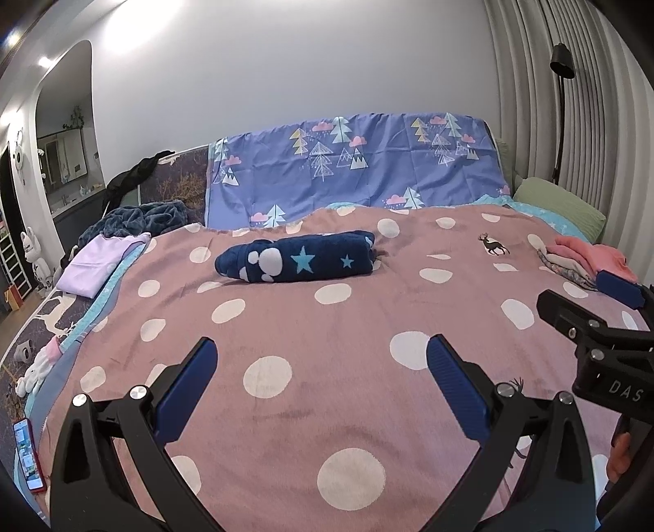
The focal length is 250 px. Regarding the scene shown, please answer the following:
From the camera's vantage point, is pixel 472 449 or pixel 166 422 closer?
pixel 166 422

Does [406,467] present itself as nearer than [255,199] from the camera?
Yes

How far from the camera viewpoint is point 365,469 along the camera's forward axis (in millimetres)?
191

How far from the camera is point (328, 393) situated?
284mm

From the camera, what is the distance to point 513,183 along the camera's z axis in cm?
108.2

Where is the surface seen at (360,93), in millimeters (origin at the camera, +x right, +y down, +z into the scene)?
(181, -892, 1064)

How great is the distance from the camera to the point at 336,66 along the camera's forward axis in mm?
997

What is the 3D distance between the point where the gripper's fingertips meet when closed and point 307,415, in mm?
187

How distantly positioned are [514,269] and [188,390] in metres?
0.606

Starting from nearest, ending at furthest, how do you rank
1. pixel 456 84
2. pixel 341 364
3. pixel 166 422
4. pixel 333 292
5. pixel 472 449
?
pixel 166 422 < pixel 472 449 < pixel 341 364 < pixel 333 292 < pixel 456 84

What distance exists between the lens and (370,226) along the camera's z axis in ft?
2.358

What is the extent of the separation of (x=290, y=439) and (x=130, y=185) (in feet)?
4.853

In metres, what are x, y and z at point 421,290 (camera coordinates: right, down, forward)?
(0.173, 0.040, 0.431)

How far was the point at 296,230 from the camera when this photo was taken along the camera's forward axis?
832 millimetres

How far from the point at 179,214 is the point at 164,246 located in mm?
407

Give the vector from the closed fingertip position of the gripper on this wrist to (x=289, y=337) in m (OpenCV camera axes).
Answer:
(-0.054, 0.072, 0.242)

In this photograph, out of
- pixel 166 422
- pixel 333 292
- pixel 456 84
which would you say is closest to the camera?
pixel 166 422

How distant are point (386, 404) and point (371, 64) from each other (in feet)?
4.730

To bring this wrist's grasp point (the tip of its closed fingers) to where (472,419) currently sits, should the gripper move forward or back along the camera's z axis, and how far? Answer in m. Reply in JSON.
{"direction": "back", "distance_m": 0.065}

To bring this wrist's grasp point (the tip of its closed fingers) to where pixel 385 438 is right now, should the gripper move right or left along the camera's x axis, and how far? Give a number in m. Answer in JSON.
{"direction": "right", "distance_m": 0.064}

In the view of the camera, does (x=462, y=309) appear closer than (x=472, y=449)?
No

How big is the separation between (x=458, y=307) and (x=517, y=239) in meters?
0.480

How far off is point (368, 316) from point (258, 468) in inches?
10.91

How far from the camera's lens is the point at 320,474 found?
0.624ft

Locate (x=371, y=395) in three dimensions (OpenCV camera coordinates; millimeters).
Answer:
(56, 153, 271)

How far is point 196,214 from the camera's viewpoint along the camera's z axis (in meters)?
1.063

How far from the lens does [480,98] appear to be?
1058 mm
